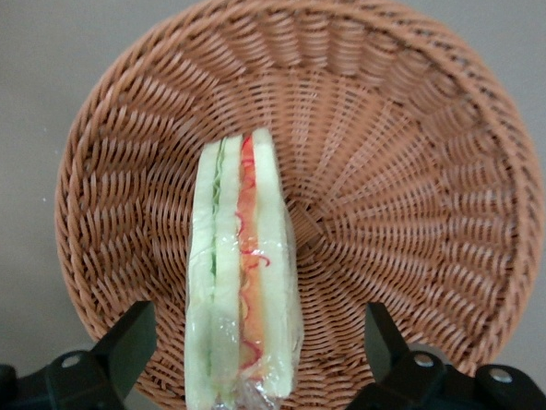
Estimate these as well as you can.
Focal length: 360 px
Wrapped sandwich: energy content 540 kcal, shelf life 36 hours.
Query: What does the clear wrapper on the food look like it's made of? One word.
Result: Plastic
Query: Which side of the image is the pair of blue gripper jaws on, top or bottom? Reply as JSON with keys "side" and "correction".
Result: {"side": "bottom", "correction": "the gripper jaws are black, not blue"}
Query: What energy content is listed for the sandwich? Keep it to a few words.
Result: 540 kcal
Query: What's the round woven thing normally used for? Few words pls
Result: Holding or carrying items
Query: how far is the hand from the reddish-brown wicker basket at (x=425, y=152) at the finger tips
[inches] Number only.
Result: 6.1
